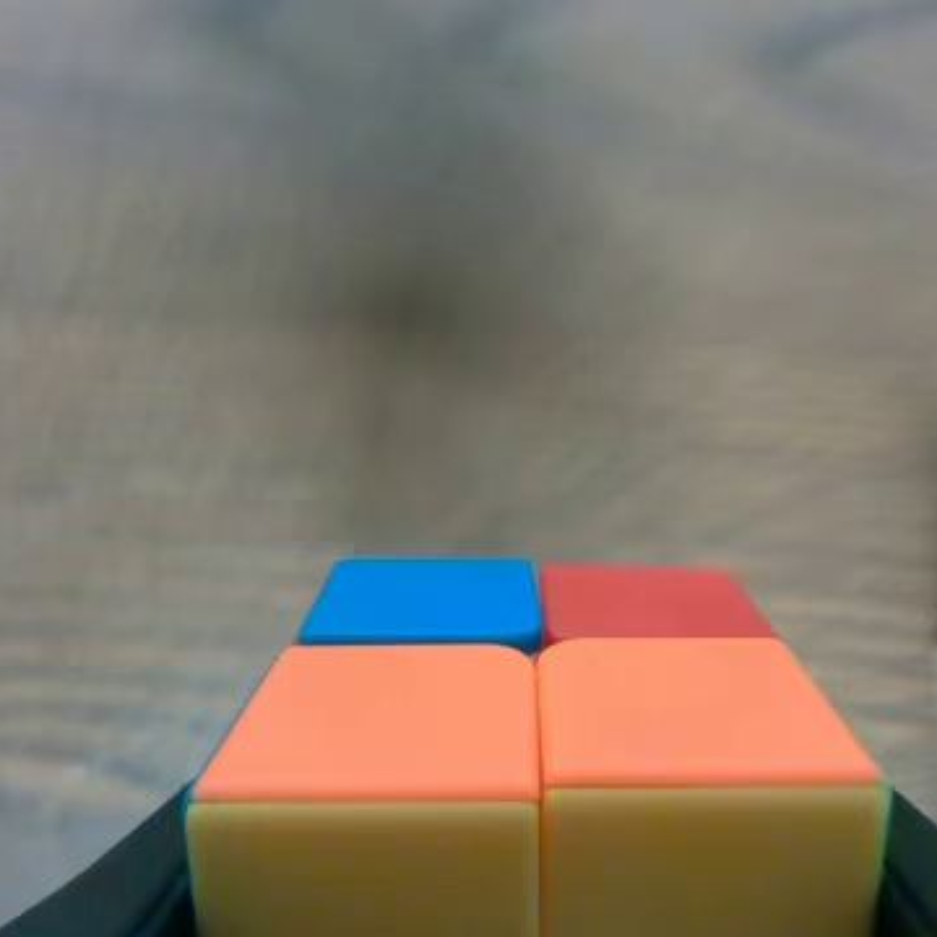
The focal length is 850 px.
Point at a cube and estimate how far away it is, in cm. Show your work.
Location: (360, 815)
Opposite edges: (193, 791), (540, 791)
Apparent size = 540 - 193 = 347 px
Physical size ≈ 2.5 cm
Distance = focal length * physical size / apparent size = 850 * 2.5 / 347 = 6.1 cm
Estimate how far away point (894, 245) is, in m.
0.301
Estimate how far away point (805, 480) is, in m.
0.281
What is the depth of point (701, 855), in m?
0.061
